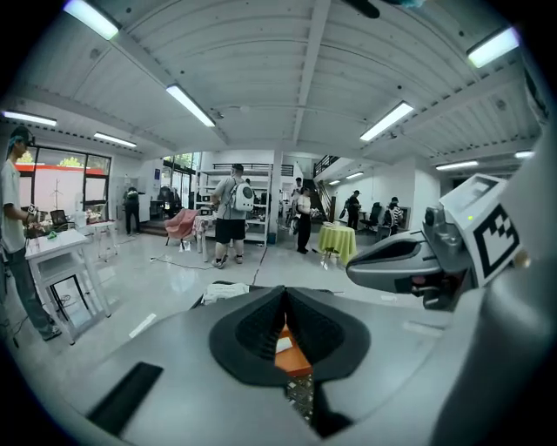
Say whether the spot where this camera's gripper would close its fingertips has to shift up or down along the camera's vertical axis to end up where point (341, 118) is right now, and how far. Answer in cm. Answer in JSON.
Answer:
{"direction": "up", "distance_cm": 204.1}

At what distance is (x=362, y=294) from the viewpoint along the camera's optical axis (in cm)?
146.3

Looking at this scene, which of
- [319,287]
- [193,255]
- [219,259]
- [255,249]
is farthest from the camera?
[255,249]

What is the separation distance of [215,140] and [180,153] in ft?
4.290

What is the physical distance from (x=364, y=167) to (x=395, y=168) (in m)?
1.364

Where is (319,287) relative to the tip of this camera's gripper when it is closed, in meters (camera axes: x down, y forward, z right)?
(0.862, 1.567, 0.562)

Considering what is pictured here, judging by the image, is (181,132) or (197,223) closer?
(197,223)

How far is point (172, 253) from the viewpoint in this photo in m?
2.180

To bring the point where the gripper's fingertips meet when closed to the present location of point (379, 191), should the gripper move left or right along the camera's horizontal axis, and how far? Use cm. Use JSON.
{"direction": "right", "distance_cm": 346.1}

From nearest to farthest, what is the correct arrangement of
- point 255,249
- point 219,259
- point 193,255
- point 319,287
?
point 319,287 < point 219,259 < point 193,255 < point 255,249

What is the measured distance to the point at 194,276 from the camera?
1.645 meters

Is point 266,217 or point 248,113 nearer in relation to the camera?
point 248,113

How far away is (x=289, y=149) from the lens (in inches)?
128.95

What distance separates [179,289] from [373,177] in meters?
6.028

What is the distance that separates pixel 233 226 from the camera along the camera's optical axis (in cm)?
191.2

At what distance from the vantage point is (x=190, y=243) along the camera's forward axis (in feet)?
9.325

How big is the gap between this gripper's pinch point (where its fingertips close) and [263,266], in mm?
2182

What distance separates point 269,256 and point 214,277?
1.149 metres

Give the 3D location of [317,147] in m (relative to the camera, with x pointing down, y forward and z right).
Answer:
(-2.015, 3.234, 1.043)

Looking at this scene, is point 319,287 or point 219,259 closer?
point 319,287

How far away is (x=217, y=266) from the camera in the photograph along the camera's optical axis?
1.940 metres

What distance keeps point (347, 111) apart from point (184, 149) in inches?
173.08

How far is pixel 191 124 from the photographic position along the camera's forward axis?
224.7 cm

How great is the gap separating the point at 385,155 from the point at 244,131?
13.131ft

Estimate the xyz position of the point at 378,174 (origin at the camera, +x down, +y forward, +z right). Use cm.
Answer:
(-165.8, 386.0, 350.9)

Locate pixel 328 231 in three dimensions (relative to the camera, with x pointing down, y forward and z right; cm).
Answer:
(16.6, 213.5, 83.8)

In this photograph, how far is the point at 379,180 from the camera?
3792 mm
